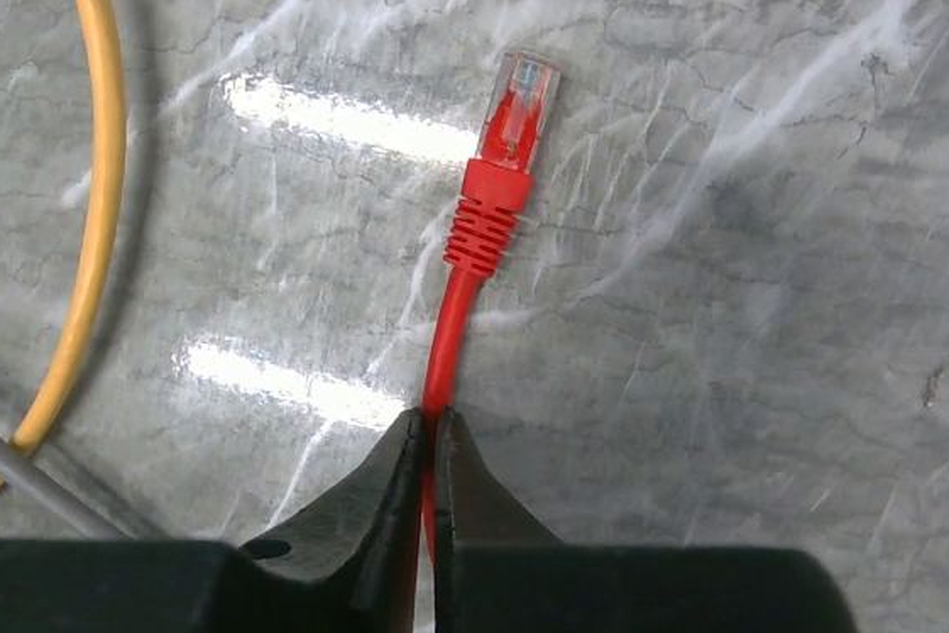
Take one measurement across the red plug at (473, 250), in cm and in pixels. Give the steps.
Actual size ≈ 7.3 cm
Edge pixels: (424, 389), (540, 60)
Apparent size = √((540 − 424)² + (389 − 60)²) = 349 px
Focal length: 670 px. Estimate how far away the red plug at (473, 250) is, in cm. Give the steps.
Distance = focal length × actual size ÷ apparent size = 670 × 7.3 ÷ 349 = 14.0 cm
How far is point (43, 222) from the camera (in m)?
0.154
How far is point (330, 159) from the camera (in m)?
0.143
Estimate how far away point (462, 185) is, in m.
0.134
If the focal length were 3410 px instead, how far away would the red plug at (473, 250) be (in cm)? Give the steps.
Distance = focal length × actual size ÷ apparent size = 3410 × 7.3 ÷ 349 = 71.3 cm
